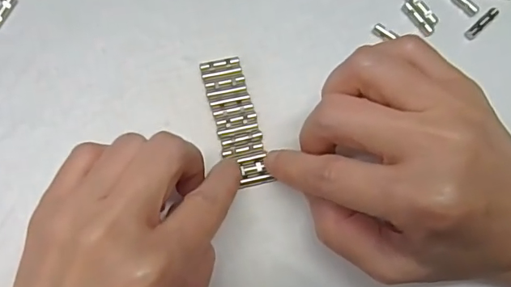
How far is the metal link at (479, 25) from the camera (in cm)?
24.0
